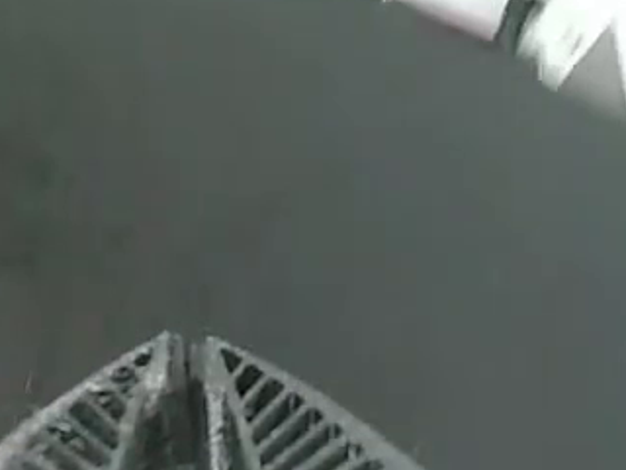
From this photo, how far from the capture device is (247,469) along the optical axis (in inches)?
3.93

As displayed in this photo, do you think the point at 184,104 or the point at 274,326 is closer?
the point at 274,326

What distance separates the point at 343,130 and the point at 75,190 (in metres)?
0.121

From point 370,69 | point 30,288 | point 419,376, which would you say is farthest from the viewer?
point 370,69

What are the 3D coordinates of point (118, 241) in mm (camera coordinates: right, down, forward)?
(-65, 2, 293)

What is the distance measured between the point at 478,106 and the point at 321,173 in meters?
0.104

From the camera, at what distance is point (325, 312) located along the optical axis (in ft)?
1.008

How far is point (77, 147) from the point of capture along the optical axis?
311 millimetres

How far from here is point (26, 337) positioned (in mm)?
260

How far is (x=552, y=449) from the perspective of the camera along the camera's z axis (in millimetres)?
308

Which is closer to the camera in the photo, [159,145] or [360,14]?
[159,145]

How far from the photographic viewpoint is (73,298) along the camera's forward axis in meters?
0.274

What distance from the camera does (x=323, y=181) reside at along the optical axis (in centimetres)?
34.6

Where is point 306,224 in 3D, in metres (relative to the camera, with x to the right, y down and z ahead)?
(-0.003, -0.004, 0.329)

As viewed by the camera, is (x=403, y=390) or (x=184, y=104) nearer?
(x=403, y=390)

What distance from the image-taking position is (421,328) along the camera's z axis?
0.319m

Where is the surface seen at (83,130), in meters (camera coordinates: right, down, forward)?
(-0.084, -0.038, 0.317)

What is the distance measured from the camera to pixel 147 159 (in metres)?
0.320

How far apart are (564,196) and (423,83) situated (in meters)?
0.080

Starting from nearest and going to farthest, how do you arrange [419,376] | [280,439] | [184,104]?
[280,439] → [419,376] → [184,104]

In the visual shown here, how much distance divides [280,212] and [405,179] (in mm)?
63

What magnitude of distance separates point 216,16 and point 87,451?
0.312 meters

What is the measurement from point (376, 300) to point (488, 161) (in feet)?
0.347
